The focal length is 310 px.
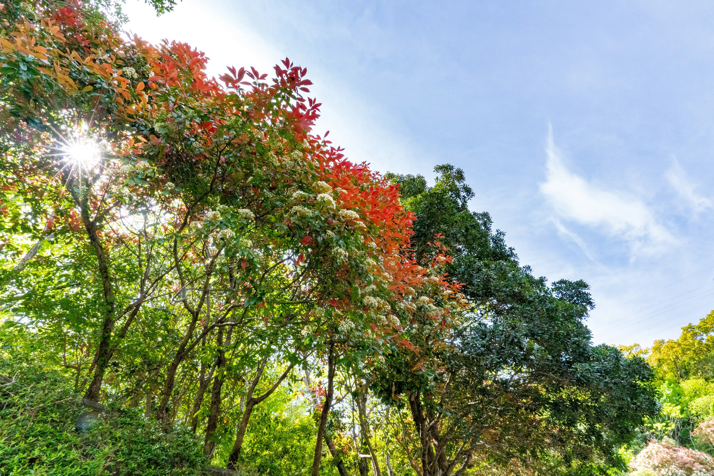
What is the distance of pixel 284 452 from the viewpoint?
850cm

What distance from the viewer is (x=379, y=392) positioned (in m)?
5.47

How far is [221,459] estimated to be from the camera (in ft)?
25.0

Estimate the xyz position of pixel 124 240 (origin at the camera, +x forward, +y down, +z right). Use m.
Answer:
(4.65, 0.03, -3.45)

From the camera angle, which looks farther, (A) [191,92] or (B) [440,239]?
(B) [440,239]

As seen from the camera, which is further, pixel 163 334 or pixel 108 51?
pixel 163 334

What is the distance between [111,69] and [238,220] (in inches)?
69.6

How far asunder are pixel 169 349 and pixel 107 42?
4.50 metres

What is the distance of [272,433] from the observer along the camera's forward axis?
800 cm

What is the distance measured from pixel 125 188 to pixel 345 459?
954 centimetres

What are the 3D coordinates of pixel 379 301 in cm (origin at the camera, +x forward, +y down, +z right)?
(359, 72, 26)

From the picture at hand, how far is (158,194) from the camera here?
12.3 ft

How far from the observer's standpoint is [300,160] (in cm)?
328

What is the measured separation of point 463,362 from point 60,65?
687 centimetres

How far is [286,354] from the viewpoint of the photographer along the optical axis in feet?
13.4

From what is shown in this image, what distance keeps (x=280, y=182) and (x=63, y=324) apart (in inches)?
146

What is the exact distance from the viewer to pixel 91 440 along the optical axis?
103 inches

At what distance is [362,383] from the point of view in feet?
20.4

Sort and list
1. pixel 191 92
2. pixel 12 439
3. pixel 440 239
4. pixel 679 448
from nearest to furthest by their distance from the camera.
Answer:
pixel 12 439 → pixel 191 92 → pixel 440 239 → pixel 679 448

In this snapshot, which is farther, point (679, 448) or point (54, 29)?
point (679, 448)

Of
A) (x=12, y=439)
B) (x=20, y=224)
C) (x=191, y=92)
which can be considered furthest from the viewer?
(x=20, y=224)

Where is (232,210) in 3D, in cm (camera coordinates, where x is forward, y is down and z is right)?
(297, -26, -118)

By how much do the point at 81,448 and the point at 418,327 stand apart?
4.56 m
